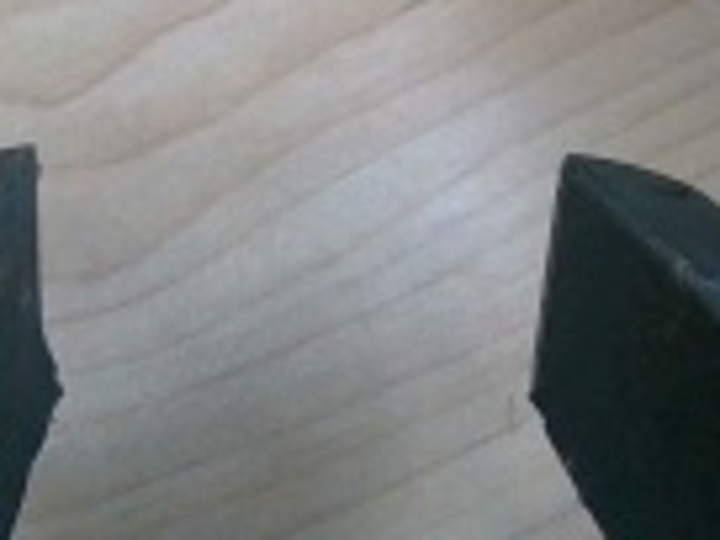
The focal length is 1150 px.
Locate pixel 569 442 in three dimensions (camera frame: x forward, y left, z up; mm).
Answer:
(102, -17, -14)

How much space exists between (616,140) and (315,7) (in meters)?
0.044

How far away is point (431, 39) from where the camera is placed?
15.8cm

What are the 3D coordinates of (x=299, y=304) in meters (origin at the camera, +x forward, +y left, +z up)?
(0.137, 0.008, -0.004)

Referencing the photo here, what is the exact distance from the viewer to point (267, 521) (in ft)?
0.409

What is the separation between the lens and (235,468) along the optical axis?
12.6cm

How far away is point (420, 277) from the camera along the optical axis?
14.2 centimetres

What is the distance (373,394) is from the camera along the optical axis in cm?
13.4

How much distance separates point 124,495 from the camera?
122 mm

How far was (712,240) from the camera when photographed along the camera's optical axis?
90 mm

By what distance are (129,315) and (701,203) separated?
64 mm

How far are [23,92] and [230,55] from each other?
0.028 meters

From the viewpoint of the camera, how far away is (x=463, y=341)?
13.9cm

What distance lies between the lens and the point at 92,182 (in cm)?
13.7

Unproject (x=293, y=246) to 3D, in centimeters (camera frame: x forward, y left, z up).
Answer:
(14.0, 0.8, 0.3)
